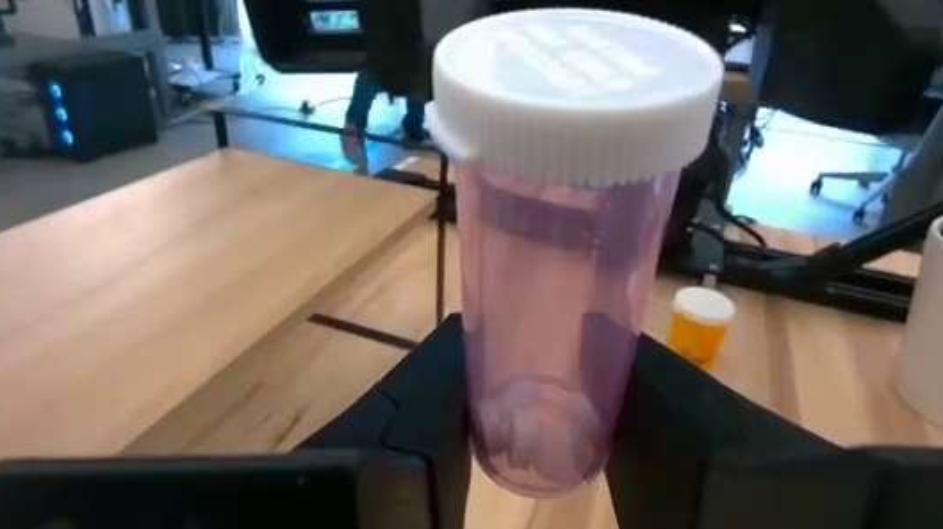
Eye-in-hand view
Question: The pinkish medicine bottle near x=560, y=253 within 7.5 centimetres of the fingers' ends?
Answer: Yep

